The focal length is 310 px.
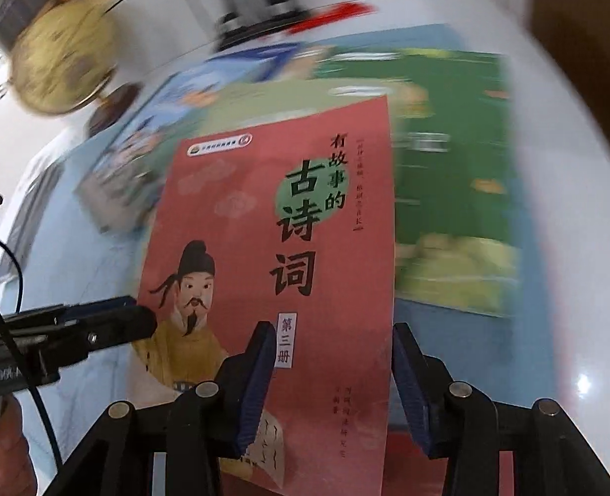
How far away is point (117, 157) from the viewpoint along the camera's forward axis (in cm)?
31.0

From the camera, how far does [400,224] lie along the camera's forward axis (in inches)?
6.71

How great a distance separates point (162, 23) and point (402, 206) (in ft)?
1.787

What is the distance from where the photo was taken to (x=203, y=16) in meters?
0.396

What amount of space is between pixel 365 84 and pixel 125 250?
25.6 cm

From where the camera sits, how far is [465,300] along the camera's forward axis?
0.143 metres

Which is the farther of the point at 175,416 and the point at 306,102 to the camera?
the point at 306,102

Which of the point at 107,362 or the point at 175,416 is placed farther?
the point at 107,362

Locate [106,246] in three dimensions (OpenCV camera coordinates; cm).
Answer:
(-20.3, -0.2, 26.6)

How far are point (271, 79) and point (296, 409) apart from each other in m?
0.279

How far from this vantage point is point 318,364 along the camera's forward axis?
0.435 ft

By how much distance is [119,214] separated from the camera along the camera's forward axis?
0.253 m

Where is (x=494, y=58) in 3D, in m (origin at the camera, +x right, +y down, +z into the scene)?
(0.165, -0.171, 0.196)

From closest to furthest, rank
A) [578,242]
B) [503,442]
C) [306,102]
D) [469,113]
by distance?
[503,442], [578,242], [469,113], [306,102]

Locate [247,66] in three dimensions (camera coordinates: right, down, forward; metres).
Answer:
(-0.065, -0.191, 0.282)

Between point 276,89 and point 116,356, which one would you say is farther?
point 276,89

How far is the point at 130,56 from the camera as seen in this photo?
0.452 m

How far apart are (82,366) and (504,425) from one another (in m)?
0.314

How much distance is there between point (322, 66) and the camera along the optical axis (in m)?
0.258

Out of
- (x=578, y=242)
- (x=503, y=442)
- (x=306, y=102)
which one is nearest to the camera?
(x=503, y=442)

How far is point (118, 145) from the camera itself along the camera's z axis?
1.082ft

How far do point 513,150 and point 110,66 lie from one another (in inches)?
23.32

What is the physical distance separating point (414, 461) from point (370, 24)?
0.433 m
